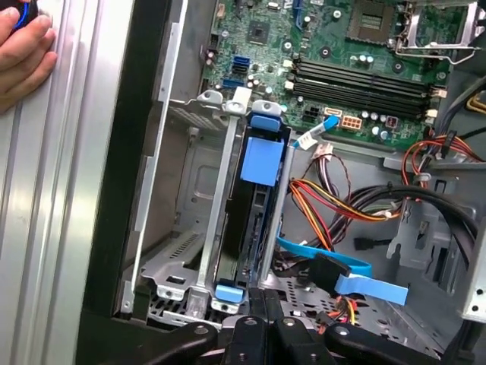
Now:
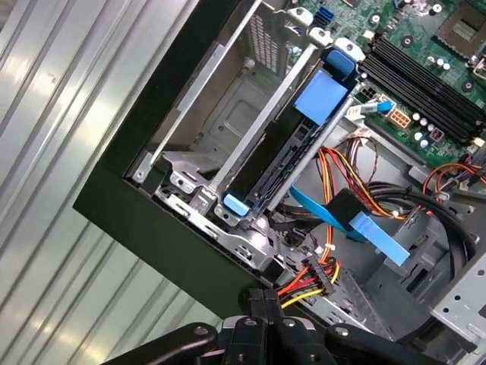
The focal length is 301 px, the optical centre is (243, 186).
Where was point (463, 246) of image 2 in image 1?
[464, 225]
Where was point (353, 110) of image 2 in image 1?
[304, 138]
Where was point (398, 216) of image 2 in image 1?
[391, 215]
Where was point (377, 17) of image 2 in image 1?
[288, 44]
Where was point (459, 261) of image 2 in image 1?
[467, 244]
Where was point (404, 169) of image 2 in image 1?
[378, 163]
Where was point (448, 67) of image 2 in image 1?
[371, 59]
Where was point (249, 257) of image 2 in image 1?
hidden
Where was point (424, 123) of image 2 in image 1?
[375, 117]
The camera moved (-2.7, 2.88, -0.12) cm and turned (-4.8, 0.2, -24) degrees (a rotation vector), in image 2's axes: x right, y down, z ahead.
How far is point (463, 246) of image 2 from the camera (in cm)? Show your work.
Match in image 1: (464, 225)
Lens distortion: small
Without the rotation = (464, 225) rotated by (4.8, -0.2, 24) degrees = (429, 284)
Disparity in y = 284 - 246 = 38 px
Pixels from centre = 284 - 186 = 98 px
Depth = (focal length · move down - pixels from centre · move ahead) / disparity = (301 · 2.88 - 98 · (-0.12)) / 38 = (866.88 - (-11.76)) / 38 = 878.64 / 38 = 23.1 cm
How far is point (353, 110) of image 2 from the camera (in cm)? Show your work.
Match in image 1: (304, 138)
Lens distortion: small
Without the rotation = (304, 138) rotated by (4.8, -0.2, 24) degrees = (323, 142)
Disparity in y = 142 - 110 = 32 px
Pixels from centre = 142 - 186 = -44 px
Depth = (focal length · move down - pixels from centre · move ahead) / disparity = (301 · 2.88 - (-44) · (-0.12)) / 32 = (866.88 - 5.28) / 32 = 861.6 / 32 = 26.9 cm
